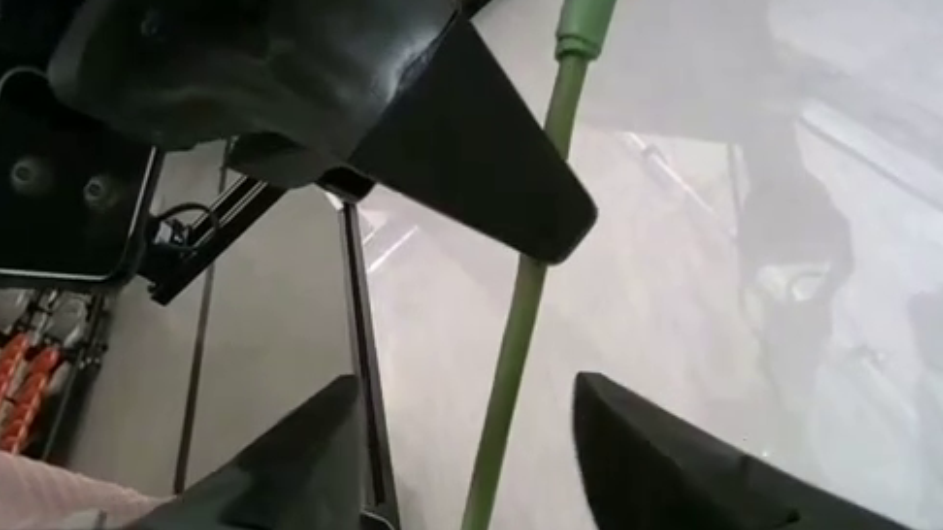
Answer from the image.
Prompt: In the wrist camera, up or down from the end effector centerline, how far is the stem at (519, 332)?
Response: Up 1.6 cm

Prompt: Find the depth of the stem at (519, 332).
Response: Around 9.9 cm

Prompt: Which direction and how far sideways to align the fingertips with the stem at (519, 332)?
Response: Right 0.7 cm

